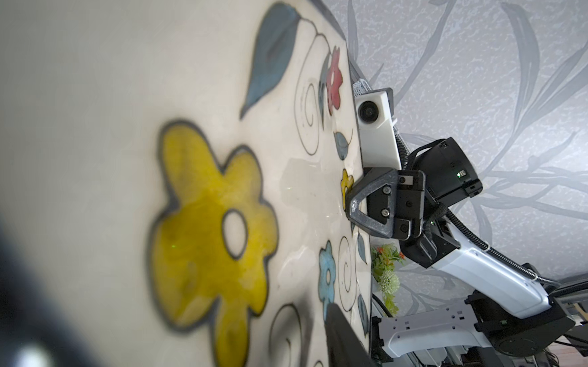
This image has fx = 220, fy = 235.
Quick one: the point at (x=394, y=280) or the point at (x=330, y=349), which is farther out from the camera?
Answer:
the point at (x=394, y=280)
How far away does the point at (x=556, y=239) sit from the point where this was shot?
Answer:
about 24.2 inches
How far does the point at (x=433, y=34) lie from the point of view of this shot?
Answer:
about 22.8 inches
Need the closer of the point at (x=428, y=79) and the point at (x=251, y=319) to the camera.
Answer:
the point at (x=251, y=319)
So how far away from us is the point at (x=276, y=190) in this picture?
Answer:
about 2.8 inches
